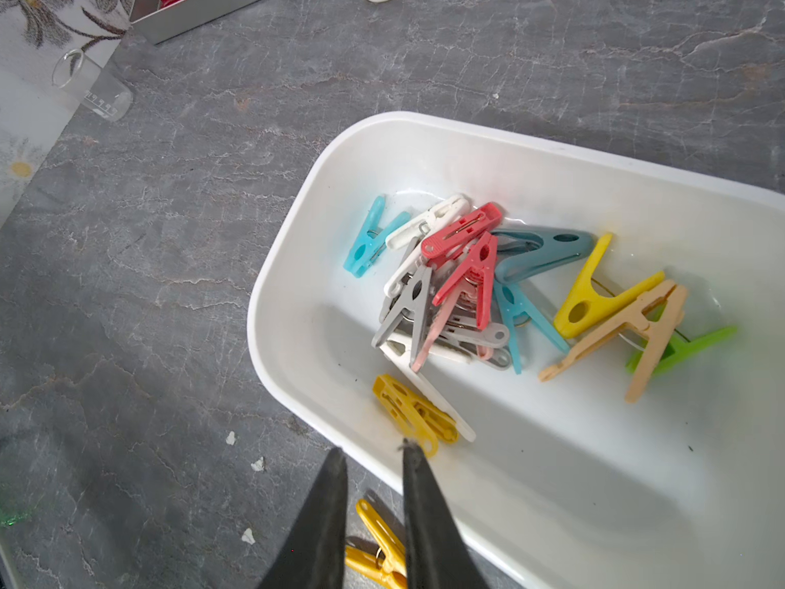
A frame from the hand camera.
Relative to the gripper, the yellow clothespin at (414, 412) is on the right.
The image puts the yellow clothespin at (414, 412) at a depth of 7.6 inches.
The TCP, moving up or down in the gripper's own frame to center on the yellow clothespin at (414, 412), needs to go 2.5 inches down.
